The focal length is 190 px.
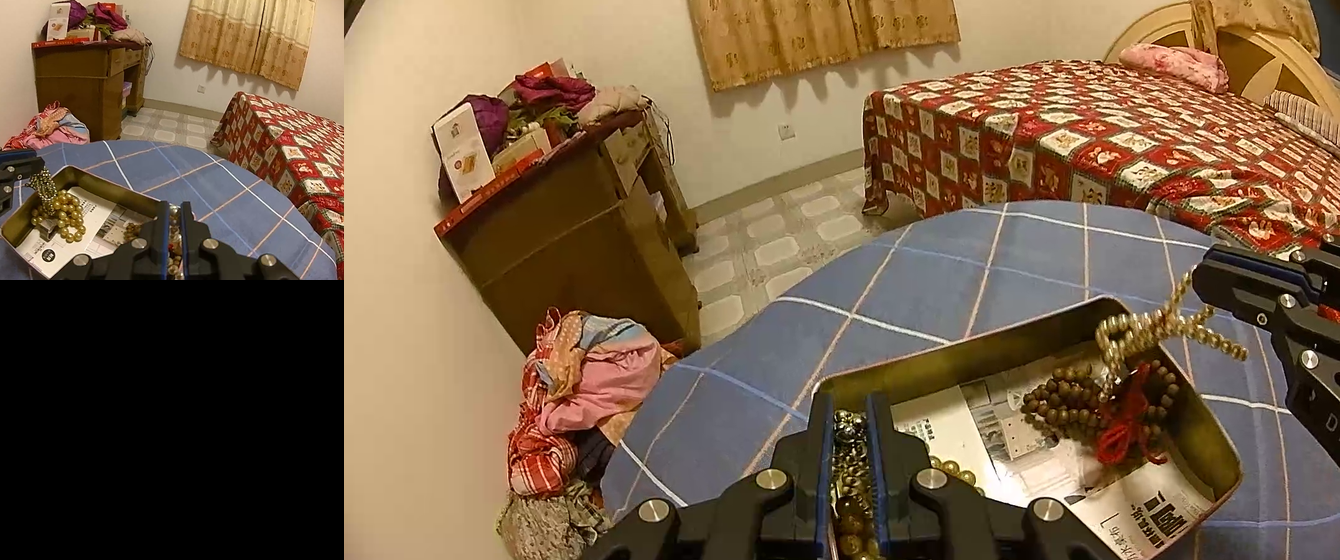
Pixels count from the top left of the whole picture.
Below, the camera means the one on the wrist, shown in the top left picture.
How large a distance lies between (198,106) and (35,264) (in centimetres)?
229.7

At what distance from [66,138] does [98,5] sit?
3.703 ft

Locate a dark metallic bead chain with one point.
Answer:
[45,188]

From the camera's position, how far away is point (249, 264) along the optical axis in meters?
0.059

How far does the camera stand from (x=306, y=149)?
22.35 inches

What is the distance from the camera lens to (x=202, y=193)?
307 mm

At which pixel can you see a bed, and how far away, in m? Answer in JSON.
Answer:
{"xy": [331, 165], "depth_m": 0.479}

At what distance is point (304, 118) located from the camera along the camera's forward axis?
1.071 metres

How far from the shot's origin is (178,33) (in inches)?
74.68

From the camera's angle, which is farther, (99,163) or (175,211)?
(99,163)

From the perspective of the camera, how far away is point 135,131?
174.3 cm

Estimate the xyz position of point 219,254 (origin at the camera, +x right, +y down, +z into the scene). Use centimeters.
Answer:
(1.9, 4.4, 6.2)

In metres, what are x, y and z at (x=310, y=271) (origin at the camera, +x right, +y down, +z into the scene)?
(0.208, 0.186, 0.169)

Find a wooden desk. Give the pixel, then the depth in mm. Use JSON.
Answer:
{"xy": [80, 85], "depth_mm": 1056}

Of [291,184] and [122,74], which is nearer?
[291,184]

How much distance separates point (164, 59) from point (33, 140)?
1654 millimetres

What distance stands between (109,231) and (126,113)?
1.888 m

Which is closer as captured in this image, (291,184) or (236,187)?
(236,187)

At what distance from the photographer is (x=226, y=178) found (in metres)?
0.347

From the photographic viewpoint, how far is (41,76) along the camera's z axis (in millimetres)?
1030
